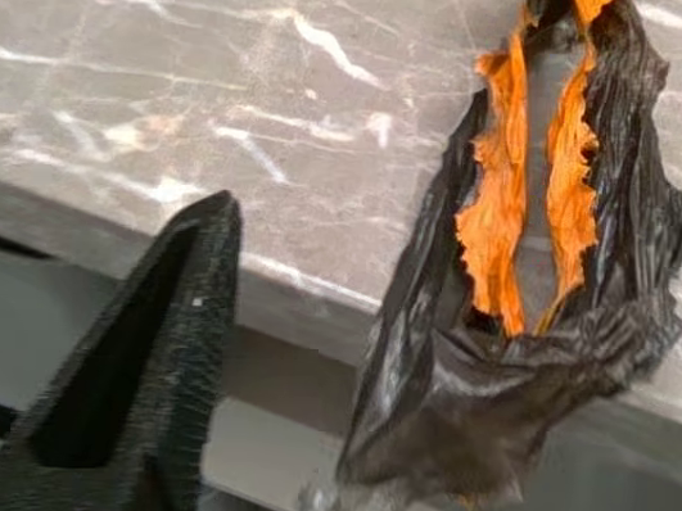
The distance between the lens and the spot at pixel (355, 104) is 285 millimetres.
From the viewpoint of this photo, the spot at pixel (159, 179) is 263 millimetres away.
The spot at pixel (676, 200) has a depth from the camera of 244 millimetres.
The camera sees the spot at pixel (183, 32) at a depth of 300 millimetres.
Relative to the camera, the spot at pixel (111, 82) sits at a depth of 285 millimetres.
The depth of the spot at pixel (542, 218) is 258 millimetres.
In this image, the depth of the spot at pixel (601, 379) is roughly 216 millimetres.
